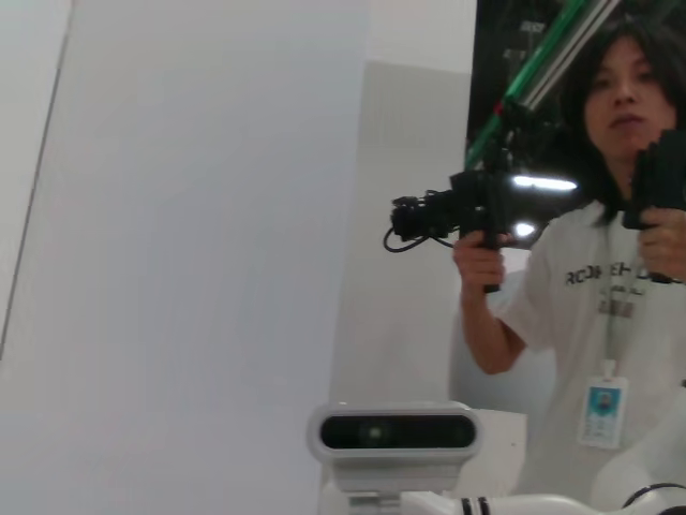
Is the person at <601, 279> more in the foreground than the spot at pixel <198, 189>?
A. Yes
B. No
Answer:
B. No
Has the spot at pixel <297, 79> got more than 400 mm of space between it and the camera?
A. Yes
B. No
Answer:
A. Yes
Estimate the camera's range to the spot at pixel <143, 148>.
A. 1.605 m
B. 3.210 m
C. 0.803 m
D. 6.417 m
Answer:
C. 0.803 m
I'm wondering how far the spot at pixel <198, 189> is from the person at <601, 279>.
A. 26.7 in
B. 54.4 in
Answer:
A. 26.7 in
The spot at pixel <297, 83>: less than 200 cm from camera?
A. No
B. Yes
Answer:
B. Yes
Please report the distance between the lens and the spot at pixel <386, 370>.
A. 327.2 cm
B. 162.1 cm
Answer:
B. 162.1 cm
